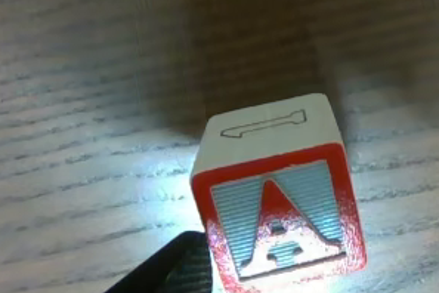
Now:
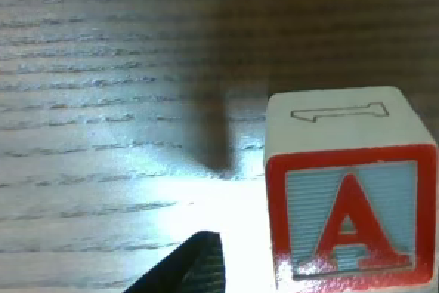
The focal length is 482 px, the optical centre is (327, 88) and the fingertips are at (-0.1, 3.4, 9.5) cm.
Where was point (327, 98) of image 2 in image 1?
[256, 113]
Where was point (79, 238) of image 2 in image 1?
[62, 273]
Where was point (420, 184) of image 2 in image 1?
[334, 180]
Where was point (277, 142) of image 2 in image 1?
[203, 161]
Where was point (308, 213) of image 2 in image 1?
[239, 220]
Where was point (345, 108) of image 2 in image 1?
[269, 121]
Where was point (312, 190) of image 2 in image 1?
[238, 199]
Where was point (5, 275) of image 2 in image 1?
out of view
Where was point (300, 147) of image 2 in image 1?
[219, 163]
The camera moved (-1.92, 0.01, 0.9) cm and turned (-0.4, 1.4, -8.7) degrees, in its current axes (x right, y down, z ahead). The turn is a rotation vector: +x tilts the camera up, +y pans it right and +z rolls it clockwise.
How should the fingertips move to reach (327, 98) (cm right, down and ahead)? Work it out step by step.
Match in image 1: (256, 113)
Lens distortion: small
Corrected for the turn = (256, 113) rotated by (0.4, -1.4, 8.7) degrees = (241, 98)
Disparity in x = 241 − 327 = -86 px
Pixels from centre = 241 − 327 = -86 px
Depth = (focal length × move right − pixels from centre × move ahead) ÷ disparity = (482 × (-1.92) − (-86) × 0.9) ÷ (-86) = (-925.44 − (-77.4)) ÷ (-86) = -848.04 ÷ (-86) = 9.9 cm
Right of the camera = (x − centre x) × depth ÷ focal length = (327 − 327) × 9.9 ÷ 482 = 0.0 cm
Down from the camera = (y − centre y) × depth ÷ focal length = (98 − 88) × 9.9 ÷ 482 = 0.2 cm
From the fingertips = (right, down, depth) − fingertips = (0.0, 0.2, 9.9) − (-0.1, 3.4, 9.5) = (0.1, -3.2, 0.4) cm
Would the fingertips close on that exact spot? no
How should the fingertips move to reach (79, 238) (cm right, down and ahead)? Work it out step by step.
Match in image 1: (62, 273)
Lens distortion: small
Corrected for the turn = (62, 273) rotated by (0.4, -1.4, 8.7) degrees = (22, 228)
Disparity in x = 22 − 79 = -57 px
Pixels from centre = 22 − 327 = -305 px
Depth = (focal length × move right − pixels from centre × move ahead) ÷ disparity = (482 × (-1.92) − (-305) × 0.9) ÷ (-57) = (-925.44 − (-274.5)) ÷ (-57) = -650.94 ÷ (-57) = 11.4 cm
Right of the camera = (x − centre x) × depth ÷ focal length = (79 − 327) × 11.4 ÷ 482 = -5.9 cm
Down from the camera = (y − centre y) × depth ÷ focal length = (238 − 88) × 11.4 ÷ 482 = 3.5 cm
From the fingertips = (right, down, depth) − fingertips = (-5.9, 3.5, 11.4) − (-0.1, 3.4, 9.5) = (-5.8, 0.1, 1.9) cm
Would the fingertips close on that exact spot? no
